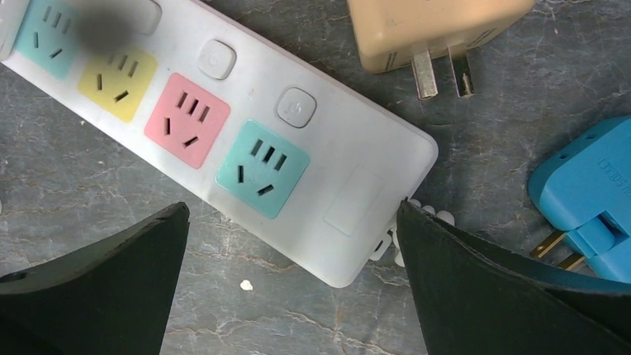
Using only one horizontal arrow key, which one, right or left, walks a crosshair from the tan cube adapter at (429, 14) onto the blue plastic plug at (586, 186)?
right

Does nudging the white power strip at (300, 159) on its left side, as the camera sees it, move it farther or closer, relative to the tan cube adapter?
closer

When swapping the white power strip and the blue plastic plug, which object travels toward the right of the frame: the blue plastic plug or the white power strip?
the white power strip

